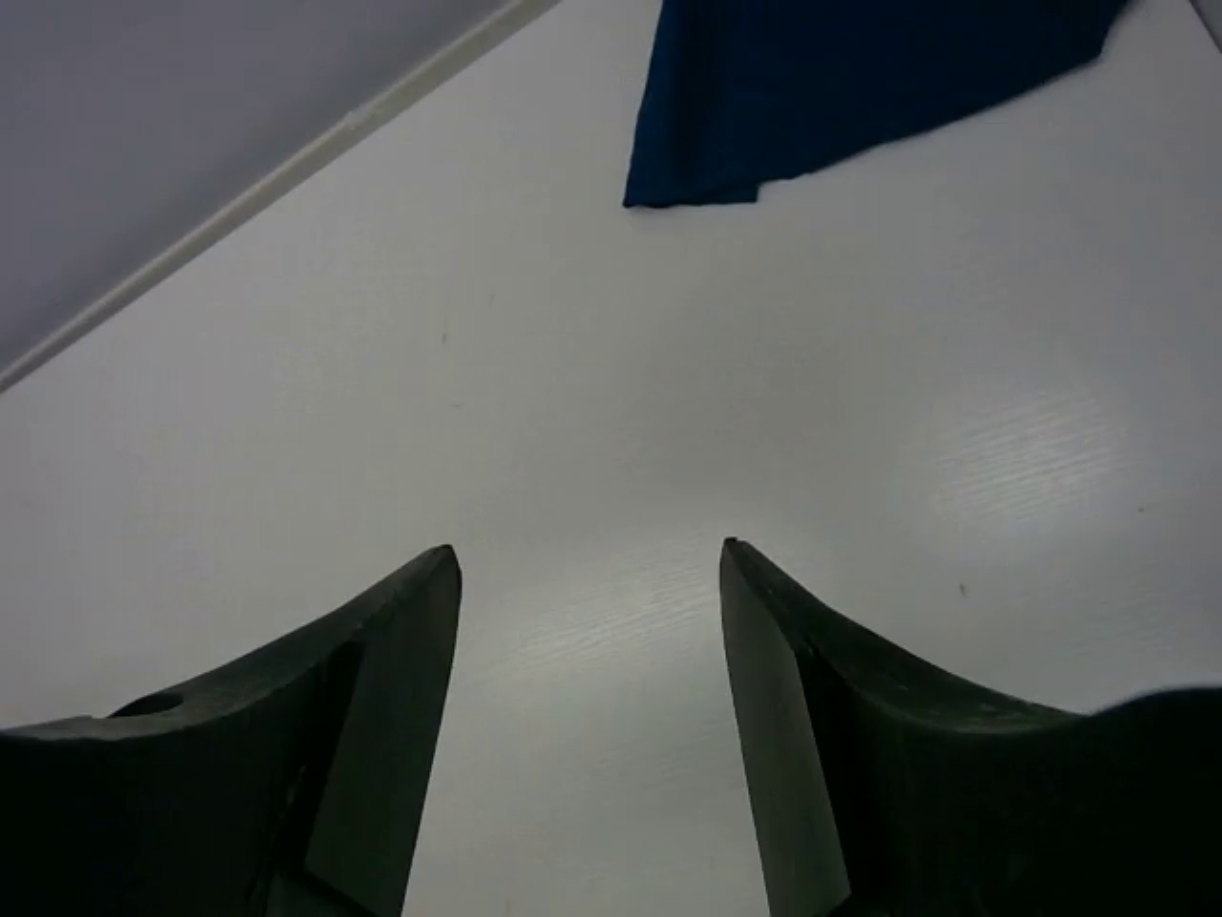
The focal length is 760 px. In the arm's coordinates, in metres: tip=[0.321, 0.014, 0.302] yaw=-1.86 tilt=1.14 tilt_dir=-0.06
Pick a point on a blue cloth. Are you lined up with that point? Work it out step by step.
Blue cloth: at (766, 90)
Where the gripper would land if it went straight down: (847, 598)
Gap right in the picture ≈ -0.017 m
Gap up in the picture ≈ 0.290 m
Picture right, in the arm's axes = (cos(yaw), sin(yaw)) = (cos(-1.86), sin(-1.86)) = (-0.285, -0.958)
Picture up, in the arm's axes = (-sin(yaw), cos(yaw)) = (0.958, -0.285)
Move = gap right · picture right + gap up · picture up = -0.017 · (-0.285, -0.958) + 0.290 · (0.958, -0.285) = (0.283, -0.066) m
Target = tip + move = (0.321, 0.014) + (0.283, -0.066) = (0.604, -0.052) m
Distance to move = √(0.283² + (-0.066)²) = 0.291 m
Lined up (within 0.02 m)? 0.291 ≥ 0.02, so no
